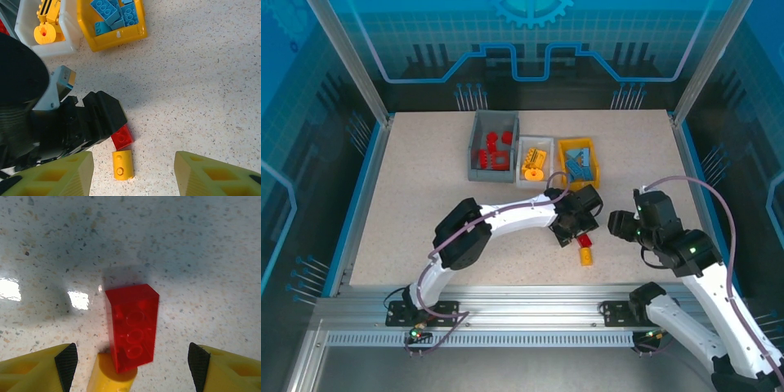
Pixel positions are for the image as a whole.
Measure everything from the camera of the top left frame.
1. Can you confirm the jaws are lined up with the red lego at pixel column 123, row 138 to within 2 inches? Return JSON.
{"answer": false}
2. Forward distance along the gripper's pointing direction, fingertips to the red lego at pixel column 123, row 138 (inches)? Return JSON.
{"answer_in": 6.1}
